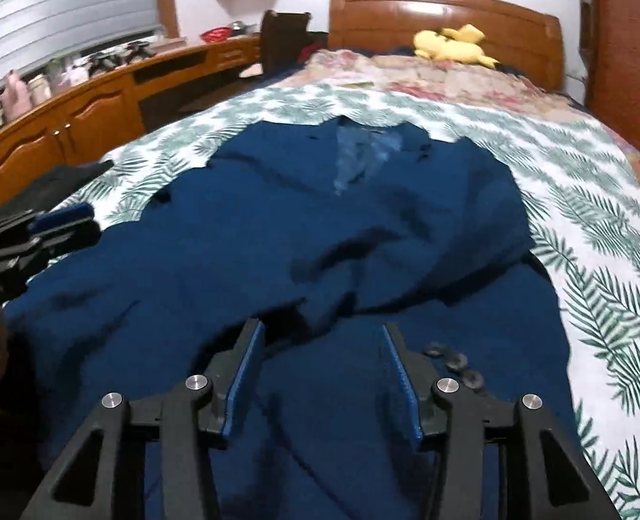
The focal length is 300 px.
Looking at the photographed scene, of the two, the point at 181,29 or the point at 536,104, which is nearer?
the point at 536,104

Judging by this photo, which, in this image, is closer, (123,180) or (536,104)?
(123,180)

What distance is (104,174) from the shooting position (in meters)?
0.42

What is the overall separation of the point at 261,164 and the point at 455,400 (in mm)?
349

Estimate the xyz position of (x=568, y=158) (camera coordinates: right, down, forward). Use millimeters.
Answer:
(489, -194, 403)

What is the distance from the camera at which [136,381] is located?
0.15 m

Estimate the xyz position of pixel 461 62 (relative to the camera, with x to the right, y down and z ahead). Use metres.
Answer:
(0.726, -1.004, 1.137)

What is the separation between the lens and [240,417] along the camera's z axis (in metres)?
0.07

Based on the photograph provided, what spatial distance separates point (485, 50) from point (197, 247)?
1.79m

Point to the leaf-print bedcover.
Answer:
(618, 268)

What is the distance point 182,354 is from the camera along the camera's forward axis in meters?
0.17

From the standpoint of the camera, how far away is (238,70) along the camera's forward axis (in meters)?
1.52

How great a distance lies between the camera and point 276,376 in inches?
6.03

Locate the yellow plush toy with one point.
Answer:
(449, 44)

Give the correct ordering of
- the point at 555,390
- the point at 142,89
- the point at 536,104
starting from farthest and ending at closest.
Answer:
the point at 142,89, the point at 536,104, the point at 555,390

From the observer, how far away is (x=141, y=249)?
0.844ft

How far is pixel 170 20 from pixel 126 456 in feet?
7.12

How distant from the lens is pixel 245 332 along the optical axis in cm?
10.7

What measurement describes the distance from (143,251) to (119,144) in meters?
1.10
